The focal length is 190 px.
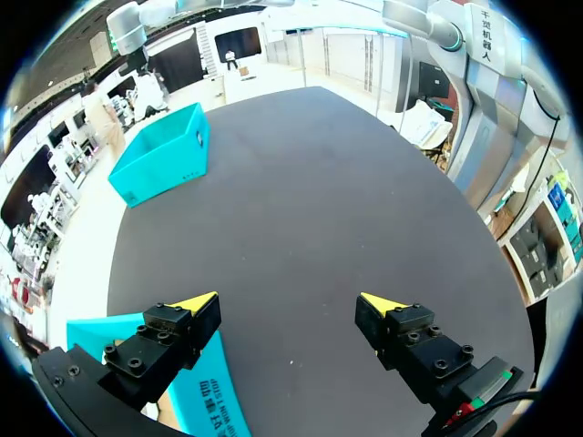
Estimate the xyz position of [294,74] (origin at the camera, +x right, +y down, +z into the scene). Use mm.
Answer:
(133, -4132, 4181)

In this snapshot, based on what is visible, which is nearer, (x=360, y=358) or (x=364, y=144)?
(x=360, y=358)

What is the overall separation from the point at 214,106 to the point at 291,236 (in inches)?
167.66

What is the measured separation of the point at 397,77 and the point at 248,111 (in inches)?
64.88

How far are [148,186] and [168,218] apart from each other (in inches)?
5.63

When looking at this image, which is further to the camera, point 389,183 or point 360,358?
point 389,183

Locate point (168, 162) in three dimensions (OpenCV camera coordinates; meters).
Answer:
(-0.325, -0.162, 0.422)

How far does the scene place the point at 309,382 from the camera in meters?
0.203

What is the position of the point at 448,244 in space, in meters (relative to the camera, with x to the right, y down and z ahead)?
(0.328, 0.044, 0.297)

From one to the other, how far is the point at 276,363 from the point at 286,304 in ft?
0.317

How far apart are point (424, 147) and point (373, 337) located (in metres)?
1.561

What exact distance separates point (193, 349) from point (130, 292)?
40.6 centimetres

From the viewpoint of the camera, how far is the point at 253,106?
0.786 m

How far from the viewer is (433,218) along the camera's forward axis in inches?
13.26

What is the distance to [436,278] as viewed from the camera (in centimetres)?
26.4

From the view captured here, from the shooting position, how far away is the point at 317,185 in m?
0.422

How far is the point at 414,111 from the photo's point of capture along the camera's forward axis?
118.1 cm

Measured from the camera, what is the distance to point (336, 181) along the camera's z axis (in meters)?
0.425

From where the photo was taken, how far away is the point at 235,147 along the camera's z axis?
1.850 feet

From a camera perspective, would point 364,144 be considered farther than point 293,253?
Yes

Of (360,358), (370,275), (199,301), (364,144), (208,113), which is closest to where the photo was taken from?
(199,301)

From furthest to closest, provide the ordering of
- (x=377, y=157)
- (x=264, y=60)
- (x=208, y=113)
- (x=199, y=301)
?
1. (x=264, y=60)
2. (x=208, y=113)
3. (x=377, y=157)
4. (x=199, y=301)

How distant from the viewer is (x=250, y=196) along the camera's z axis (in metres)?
0.425
